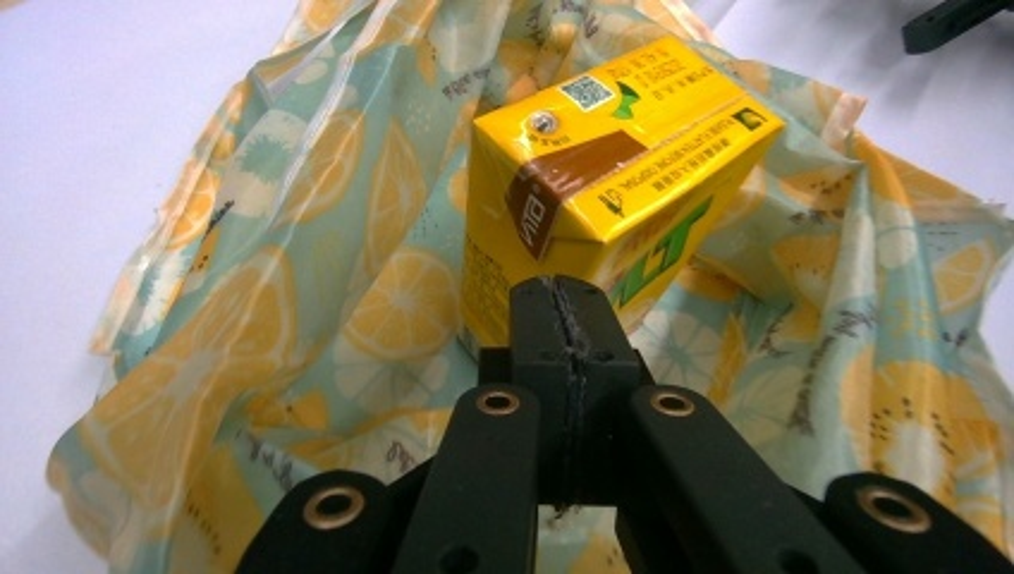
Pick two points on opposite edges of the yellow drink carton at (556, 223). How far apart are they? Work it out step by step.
True size ≈ 11.3 cm
Opposite edges: (473, 333), (690, 47)
Size in pixels = sqrt((690 - 473)^2 + (333 - 47)^2) = 359 px
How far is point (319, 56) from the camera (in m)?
0.19
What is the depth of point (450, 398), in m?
0.19
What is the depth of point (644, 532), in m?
0.07
